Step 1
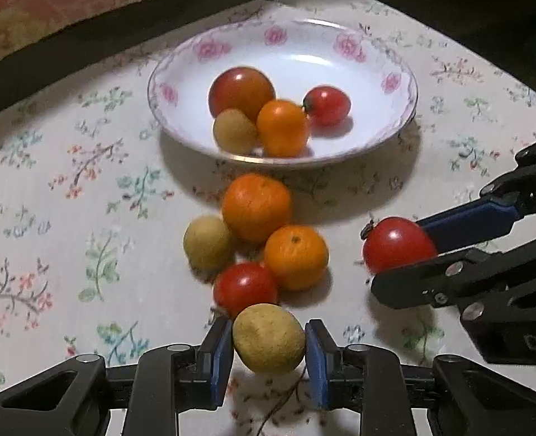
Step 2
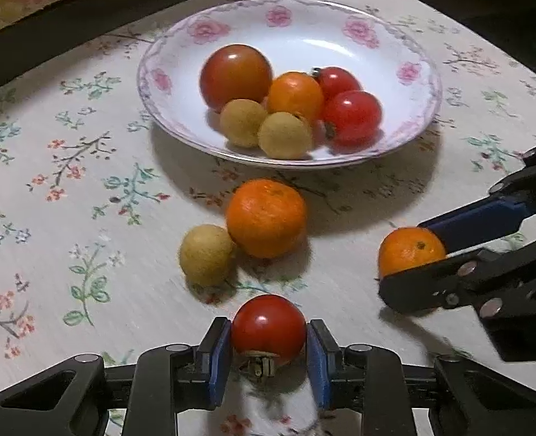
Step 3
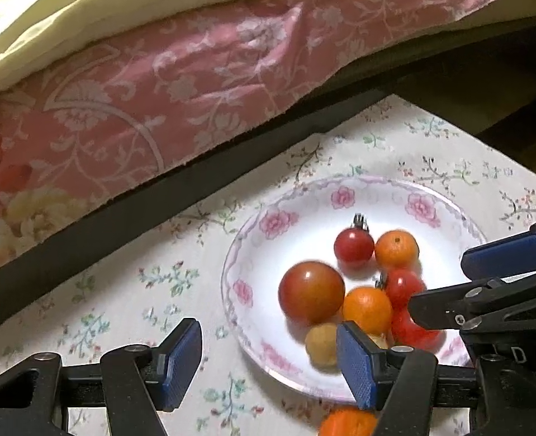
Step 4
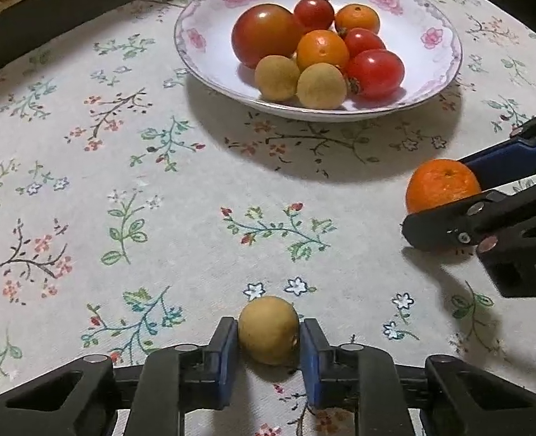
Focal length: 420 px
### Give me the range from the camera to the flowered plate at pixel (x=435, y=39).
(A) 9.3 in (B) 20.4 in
(A) 9.3 in

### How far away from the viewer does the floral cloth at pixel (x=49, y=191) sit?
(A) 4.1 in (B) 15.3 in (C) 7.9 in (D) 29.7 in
(C) 7.9 in

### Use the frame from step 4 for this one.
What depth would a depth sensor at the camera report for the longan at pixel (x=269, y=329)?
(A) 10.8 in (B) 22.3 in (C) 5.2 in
(C) 5.2 in

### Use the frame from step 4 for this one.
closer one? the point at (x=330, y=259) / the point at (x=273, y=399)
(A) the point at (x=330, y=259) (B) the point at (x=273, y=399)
(B) the point at (x=273, y=399)

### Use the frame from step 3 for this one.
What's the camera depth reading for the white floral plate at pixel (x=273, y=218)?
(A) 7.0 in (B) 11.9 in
(B) 11.9 in

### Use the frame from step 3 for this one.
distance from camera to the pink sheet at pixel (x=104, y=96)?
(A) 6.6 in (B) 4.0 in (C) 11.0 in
(C) 11.0 in

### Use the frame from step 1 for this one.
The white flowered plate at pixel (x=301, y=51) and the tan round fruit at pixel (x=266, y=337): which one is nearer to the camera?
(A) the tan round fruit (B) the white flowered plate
(A) the tan round fruit

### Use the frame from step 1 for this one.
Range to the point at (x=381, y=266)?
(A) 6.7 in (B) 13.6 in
(A) 6.7 in

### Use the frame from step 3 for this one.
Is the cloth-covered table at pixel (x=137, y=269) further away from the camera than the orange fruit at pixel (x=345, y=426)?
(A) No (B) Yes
(B) Yes

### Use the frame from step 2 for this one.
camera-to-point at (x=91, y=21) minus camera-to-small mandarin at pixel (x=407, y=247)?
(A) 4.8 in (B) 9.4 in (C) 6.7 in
(A) 4.8 in

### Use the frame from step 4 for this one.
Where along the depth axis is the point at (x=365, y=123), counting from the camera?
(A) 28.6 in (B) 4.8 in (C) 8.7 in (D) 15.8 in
(C) 8.7 in

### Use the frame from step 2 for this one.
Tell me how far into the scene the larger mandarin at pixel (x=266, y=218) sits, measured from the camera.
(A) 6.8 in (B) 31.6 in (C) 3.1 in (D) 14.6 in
(A) 6.8 in

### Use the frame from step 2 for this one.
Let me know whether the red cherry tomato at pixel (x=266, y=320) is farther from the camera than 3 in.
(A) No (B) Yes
(B) Yes

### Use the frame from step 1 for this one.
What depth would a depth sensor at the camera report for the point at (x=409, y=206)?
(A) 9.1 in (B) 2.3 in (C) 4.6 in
(A) 9.1 in

